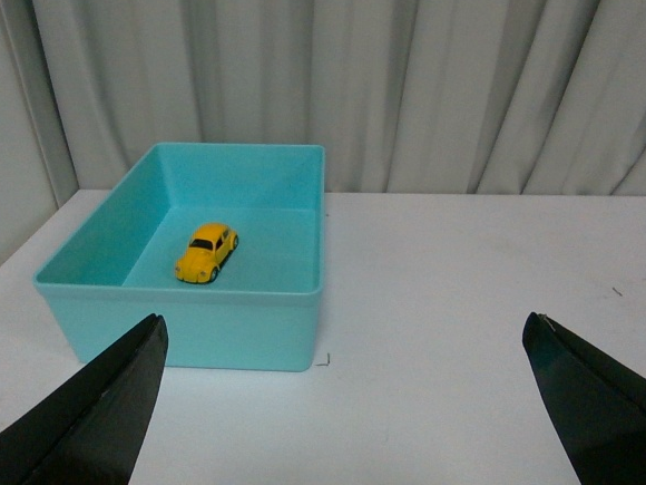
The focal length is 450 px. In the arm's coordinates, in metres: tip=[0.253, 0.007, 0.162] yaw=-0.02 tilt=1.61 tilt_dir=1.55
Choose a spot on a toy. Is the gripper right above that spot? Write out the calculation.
Toy: pixel (207, 254)
Where the gripper would land: below the image
Error right in the image: about -0.105 m
Error up in the image: about 0.351 m
Image right, in the arm's axes = (cos(yaw), sin(yaw)) = (cos(-0.02), sin(-0.02)) = (1.000, -0.020)
Image up, in the arm's axes = (-sin(yaw), cos(yaw)) = (0.020, 1.000)
Move = error right * image right + error up * image up = -0.105 * (1.000, -0.020) + 0.351 * (0.020, 1.000) = (-0.098, 0.353) m
Target = tip + move = (0.253, 0.007) + (-0.098, 0.353) = (0.155, 0.360) m
Length of the move = sqrt((-0.098)^2 + 0.353^2) = 0.366 m
Lined up (within 0.02 m)? 0.366 >= 0.02, so no
